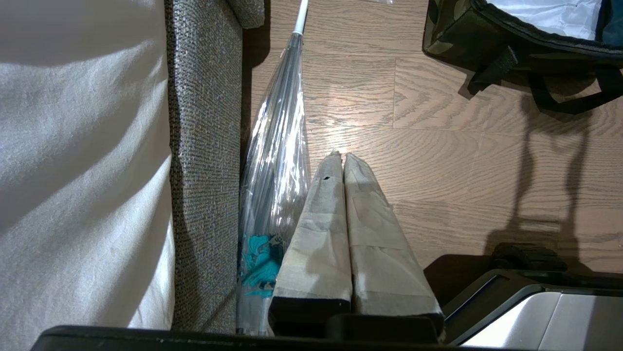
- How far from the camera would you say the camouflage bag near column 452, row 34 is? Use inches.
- 19.4 inches
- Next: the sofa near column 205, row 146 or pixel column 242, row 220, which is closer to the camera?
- The sofa near column 205, row 146
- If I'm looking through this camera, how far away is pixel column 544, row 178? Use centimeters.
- 58.0 centimeters
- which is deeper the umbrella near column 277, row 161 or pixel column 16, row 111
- The umbrella near column 277, row 161
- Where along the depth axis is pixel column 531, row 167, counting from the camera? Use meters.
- 0.580 meters
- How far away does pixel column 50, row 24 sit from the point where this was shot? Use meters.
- 0.144 meters
